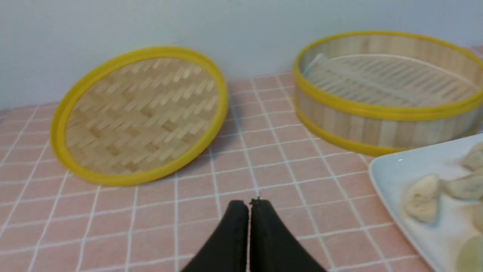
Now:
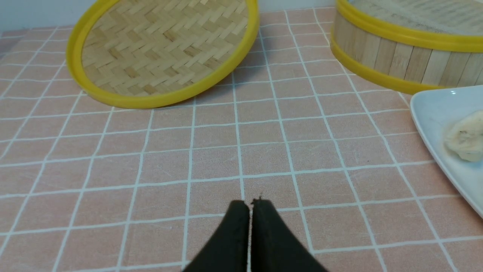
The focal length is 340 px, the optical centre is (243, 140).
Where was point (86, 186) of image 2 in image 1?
[80, 268]
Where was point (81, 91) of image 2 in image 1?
[67, 171]
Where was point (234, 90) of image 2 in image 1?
[212, 160]
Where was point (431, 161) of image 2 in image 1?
[392, 222]
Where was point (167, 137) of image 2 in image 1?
[152, 214]
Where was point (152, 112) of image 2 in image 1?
[136, 188]
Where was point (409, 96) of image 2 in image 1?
[369, 159]
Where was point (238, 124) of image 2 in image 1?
[218, 195]
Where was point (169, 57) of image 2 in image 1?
[150, 132]
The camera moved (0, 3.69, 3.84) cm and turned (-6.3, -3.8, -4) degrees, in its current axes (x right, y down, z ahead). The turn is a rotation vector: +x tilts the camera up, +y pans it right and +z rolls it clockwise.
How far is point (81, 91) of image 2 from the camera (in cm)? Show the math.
Same point in image 1: (67, 171)
Lens distortion: small
Without the rotation = (67, 171) rotated by (6.3, 3.8, 4) degrees = (95, 122)
Parallax in y = 122 - 91 = 31 px
Pixels from centre = 122 - 140 = -18 px
Depth = (focal length · move down - pixels from centre · move ahead) / parallax = (340 · 3.69 - (-18) · 3.84) / 31 = (1254.6 - (-69.12)) / 31 = 1323.72 / 31 = 42.7 cm
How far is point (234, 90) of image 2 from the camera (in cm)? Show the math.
Same point in image 1: (212, 160)
Lens distortion: small
Without the rotation = (212, 160) rotated by (6.3, 3.8, 4) degrees = (235, 121)
Parallax in y = 121 - 90 = 31 px
Pixels from centre = 121 - 140 = -19 px
Depth = (focal length · move down - pixels from centre · move ahead) / parallax = (340 · 3.69 - (-19) · 3.84) / 31 = (1254.6 - (-72.96)) / 31 = 1327.56 / 31 = 42.8 cm
